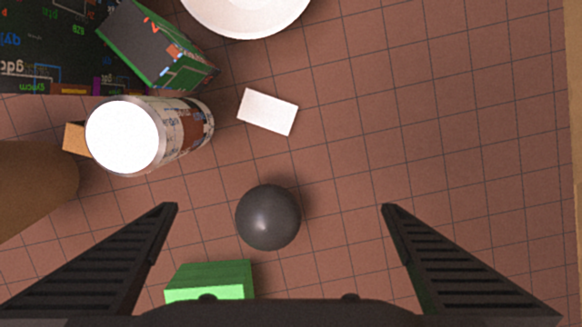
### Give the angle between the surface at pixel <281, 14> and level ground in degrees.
about 54°

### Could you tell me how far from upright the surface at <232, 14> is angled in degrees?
about 40°

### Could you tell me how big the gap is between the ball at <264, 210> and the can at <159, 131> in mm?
about 63 mm

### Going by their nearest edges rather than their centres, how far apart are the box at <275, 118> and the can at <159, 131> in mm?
about 24 mm

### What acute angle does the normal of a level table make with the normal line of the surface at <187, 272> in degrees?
about 90°

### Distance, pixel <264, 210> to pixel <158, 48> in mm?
about 154 mm

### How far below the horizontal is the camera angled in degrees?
about 79°

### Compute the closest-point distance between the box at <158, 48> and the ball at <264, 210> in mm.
about 108 mm

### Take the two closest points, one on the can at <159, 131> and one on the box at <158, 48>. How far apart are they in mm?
about 8 mm

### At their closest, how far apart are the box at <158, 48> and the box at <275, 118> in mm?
about 30 mm

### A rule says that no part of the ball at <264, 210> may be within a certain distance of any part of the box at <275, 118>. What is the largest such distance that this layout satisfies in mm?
about 51 mm

